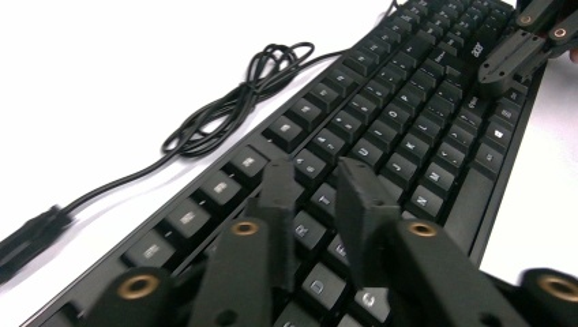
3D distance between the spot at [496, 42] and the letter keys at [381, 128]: 17.3 centimetres.
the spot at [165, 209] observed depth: 12.6 centimetres.
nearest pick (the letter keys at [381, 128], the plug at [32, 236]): The plug.
